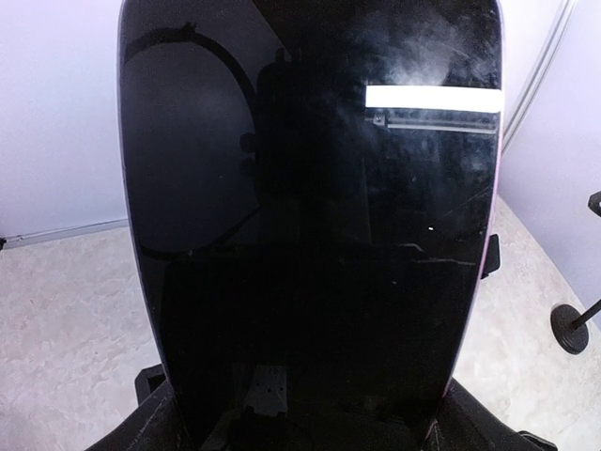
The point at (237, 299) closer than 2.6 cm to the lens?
no

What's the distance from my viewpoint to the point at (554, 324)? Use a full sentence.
From the lens, the point at (554, 324) is about 49.9 cm away.

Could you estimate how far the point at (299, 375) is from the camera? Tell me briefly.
The point at (299, 375) is at a depth of 6.6 cm.

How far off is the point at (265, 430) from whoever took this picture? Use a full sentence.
In camera coordinates, the point at (265, 430) has a depth of 7.2 cm.

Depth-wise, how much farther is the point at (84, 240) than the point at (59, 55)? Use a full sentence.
The depth offset of the point at (84, 240) relative to the point at (59, 55) is 16.6 cm.

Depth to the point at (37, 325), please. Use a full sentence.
The picture puts the point at (37, 325) at a depth of 35.4 cm.

